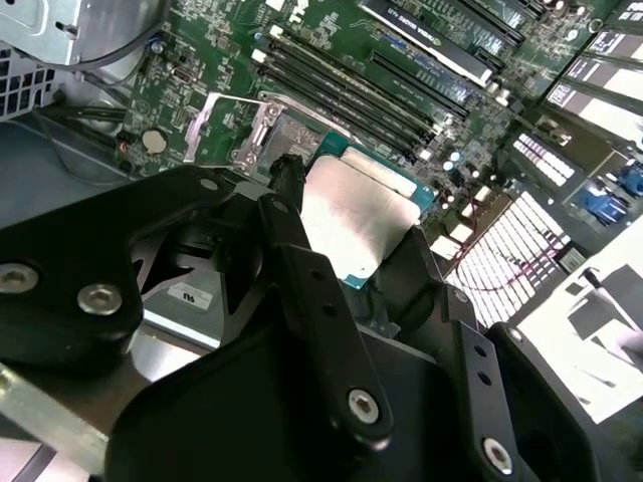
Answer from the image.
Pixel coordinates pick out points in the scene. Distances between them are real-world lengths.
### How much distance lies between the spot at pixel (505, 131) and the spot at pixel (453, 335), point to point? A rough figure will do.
It's about 0.28 m.

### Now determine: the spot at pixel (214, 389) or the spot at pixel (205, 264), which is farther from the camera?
It would be the spot at pixel (205, 264).

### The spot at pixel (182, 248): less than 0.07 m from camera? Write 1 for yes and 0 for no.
0

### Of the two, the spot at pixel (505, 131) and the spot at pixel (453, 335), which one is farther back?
It would be the spot at pixel (505, 131).

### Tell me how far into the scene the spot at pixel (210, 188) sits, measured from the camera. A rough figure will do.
That's 0.11 m.

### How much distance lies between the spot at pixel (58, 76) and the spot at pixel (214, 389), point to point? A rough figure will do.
Roughly 0.37 m in a straight line.

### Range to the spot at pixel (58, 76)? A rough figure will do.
The spot at pixel (58, 76) sits about 0.33 m away.

